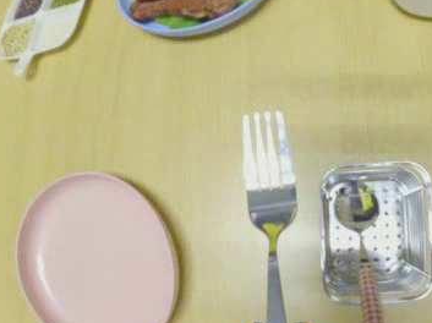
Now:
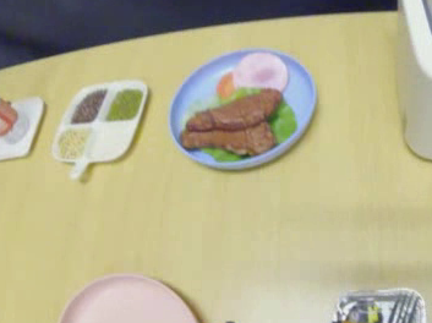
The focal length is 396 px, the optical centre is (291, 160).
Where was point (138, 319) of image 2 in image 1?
[99, 225]
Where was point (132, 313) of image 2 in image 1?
[91, 217]
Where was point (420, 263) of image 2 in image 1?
[415, 131]
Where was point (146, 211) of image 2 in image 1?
[97, 97]
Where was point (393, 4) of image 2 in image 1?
out of view
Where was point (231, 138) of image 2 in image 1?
[188, 3]
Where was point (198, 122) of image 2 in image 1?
out of view
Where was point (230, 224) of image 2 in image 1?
[193, 99]
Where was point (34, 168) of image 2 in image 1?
out of view
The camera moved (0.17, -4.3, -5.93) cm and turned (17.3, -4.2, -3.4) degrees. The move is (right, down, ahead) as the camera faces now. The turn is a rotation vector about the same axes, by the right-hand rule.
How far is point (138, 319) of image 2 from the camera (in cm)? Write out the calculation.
Match in image 1: (99, 225)
Lens distortion: too large to triangulate
Depth by eye ≈ 39.7 cm
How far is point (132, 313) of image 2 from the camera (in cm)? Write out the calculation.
Match in image 1: (91, 217)
Lens distortion: too large to triangulate
Depth by eye ≈ 40.1 cm
